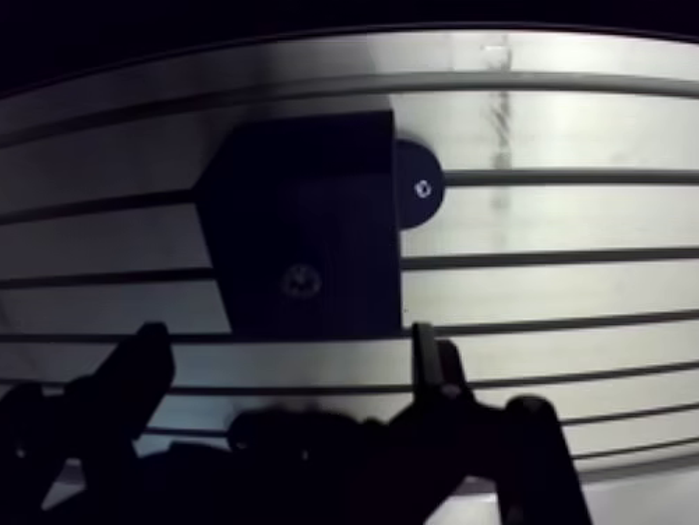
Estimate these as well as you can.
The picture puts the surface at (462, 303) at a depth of 12 inches.
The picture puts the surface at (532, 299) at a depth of 12 inches.
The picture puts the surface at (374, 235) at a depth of 8 inches.
